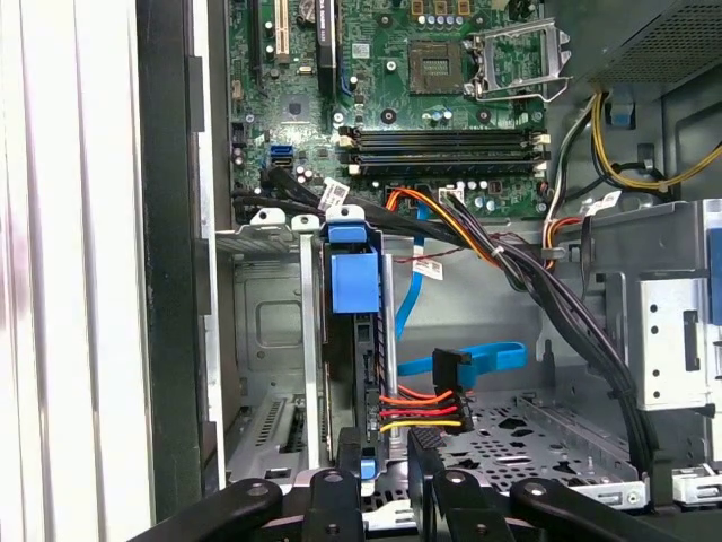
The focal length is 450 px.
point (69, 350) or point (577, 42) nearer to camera point (69, 350)
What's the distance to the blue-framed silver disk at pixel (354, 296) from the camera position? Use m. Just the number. 0.202
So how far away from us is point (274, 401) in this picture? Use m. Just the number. 0.334
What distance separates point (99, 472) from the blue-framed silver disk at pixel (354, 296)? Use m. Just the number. 0.127
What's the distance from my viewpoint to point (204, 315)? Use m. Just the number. 0.187
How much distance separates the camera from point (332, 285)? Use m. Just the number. 0.200
